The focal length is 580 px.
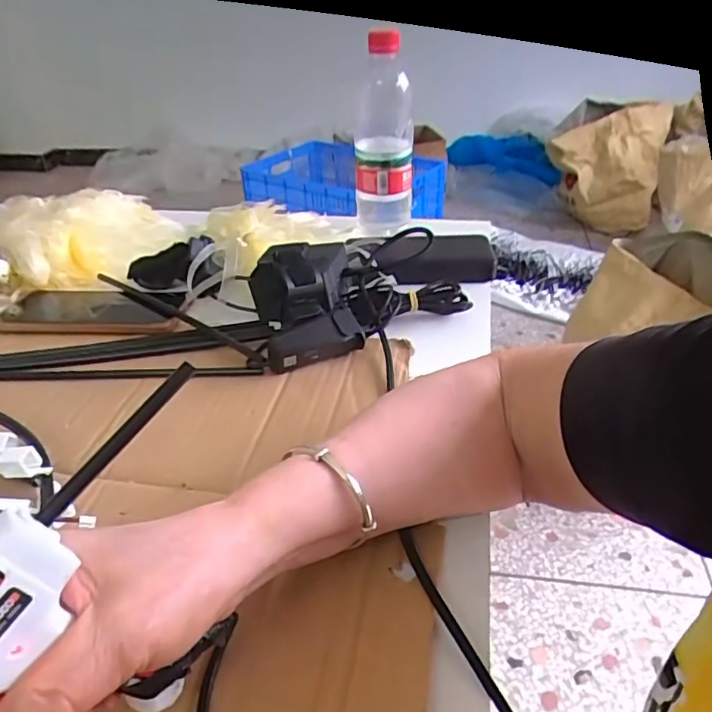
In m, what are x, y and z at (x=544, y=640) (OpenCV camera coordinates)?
(0.353, 0.531, 1.080)

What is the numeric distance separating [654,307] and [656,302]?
15 millimetres

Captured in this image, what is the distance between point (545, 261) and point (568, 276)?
206mm

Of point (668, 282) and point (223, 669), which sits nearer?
point (223, 669)

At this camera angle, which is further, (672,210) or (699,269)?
(672,210)

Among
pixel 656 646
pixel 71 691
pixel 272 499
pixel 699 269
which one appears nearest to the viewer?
pixel 71 691

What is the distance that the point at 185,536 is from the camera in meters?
0.231

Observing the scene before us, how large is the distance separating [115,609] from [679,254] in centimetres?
151.3

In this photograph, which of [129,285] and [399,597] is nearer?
[399,597]

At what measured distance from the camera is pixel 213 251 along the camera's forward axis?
1.937 ft

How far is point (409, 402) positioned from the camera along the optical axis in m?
0.325

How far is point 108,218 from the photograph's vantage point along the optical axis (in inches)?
28.43

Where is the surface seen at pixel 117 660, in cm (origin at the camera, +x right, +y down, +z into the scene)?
(-7.9, 10.1, 19.2)

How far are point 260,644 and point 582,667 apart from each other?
3.225 feet

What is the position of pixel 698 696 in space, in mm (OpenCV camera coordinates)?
(128, 127, 216)

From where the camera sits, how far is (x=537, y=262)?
96.28 inches

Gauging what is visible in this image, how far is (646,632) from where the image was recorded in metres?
1.090

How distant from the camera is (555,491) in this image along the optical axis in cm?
33.4

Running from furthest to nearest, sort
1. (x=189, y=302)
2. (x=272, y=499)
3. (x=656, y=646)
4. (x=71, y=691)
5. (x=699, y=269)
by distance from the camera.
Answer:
(x=699, y=269) > (x=656, y=646) > (x=189, y=302) > (x=272, y=499) > (x=71, y=691)

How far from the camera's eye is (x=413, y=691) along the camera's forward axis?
10.32 inches

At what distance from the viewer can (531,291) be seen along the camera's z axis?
2.178m

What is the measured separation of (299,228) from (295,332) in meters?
0.258

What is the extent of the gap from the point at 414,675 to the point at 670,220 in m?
2.455
